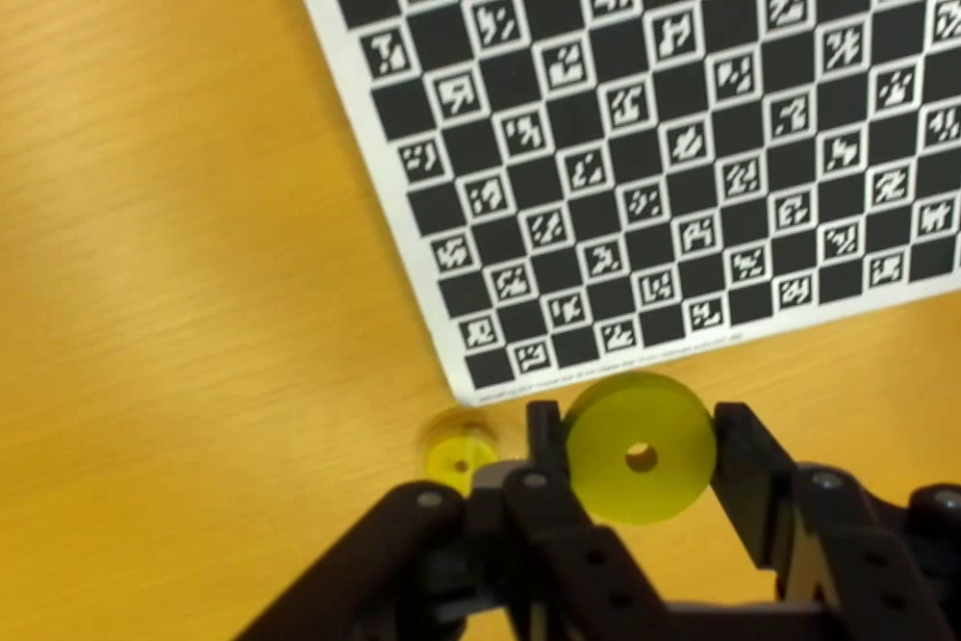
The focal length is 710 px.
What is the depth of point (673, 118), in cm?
26.6
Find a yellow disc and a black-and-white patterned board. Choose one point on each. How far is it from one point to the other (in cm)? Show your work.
Yellow disc: pixel (639, 431), depth ≈ 16.2 cm
Black-and-white patterned board: pixel (686, 176), depth ≈ 27.9 cm
Offset across the image ≈ 9.6 cm
Depth offset = 27.9 - 16.2 = 11.7 cm
Straight-line distance = sqrt(offset across the image^2 + depth offset^2) = sqrt(9.6^2 + 11.7^2) = 15.1 cm
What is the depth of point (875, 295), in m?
0.318
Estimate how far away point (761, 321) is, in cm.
32.0
